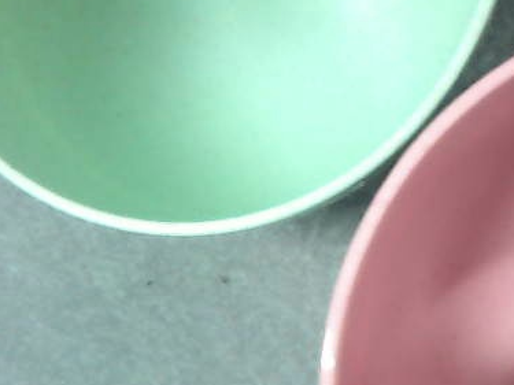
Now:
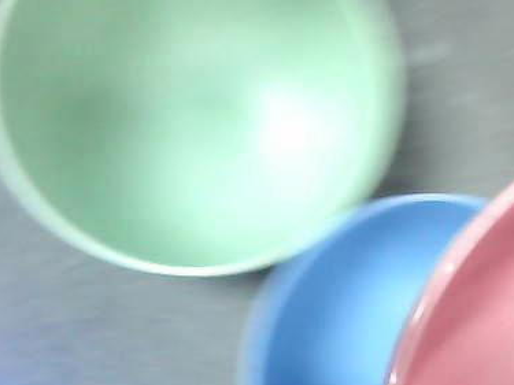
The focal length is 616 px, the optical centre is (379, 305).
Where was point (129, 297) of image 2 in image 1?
[182, 251]
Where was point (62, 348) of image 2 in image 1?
[110, 320]
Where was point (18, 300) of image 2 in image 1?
[55, 261]
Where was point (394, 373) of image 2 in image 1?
moved
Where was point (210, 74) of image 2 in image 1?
out of view
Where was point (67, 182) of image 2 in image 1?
[56, 101]
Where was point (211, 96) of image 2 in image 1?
out of view
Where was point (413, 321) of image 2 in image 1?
moved
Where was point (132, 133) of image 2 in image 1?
[168, 20]
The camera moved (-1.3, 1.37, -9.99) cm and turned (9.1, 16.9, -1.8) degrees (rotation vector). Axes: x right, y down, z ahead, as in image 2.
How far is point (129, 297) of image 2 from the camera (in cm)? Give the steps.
Match in image 1: (182, 251)
Lens distortion: small
With the camera's turn undone = (182, 251) rotated by (-9.1, -16.9, 1.8) degrees = (-45, 339)
Disparity in x = -45 - 129 = -174 px
Pixels from centre = -45 - 379 = -424 px
Depth = (focal length * move right - pixels from centre * move ahead) / disparity = (616 * (-1.3) - (-424) * (-9.99)) / (-174) = (-800.8 - 4235.76) / (-174) = -5036.56 / (-174) = 28.9 cm
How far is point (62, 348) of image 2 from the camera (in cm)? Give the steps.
Match in image 1: (110, 320)
Lens distortion: small
With the camera's turn undone = (110, 320) rotated by (-9.1, -16.9, 1.8) degrees = (-157, 420)
Disparity in x = -157 - 62 = -219 px
Pixels from centre = -157 - 379 = -536 px
Depth = (focal length * move right - pixels from centre * move ahead) / disparity = (616 * (-1.3) - (-536) * (-9.99)) / (-219) = (-800.8 - 5354.64) / (-219) = -6155.44 / (-219) = 28.1 cm
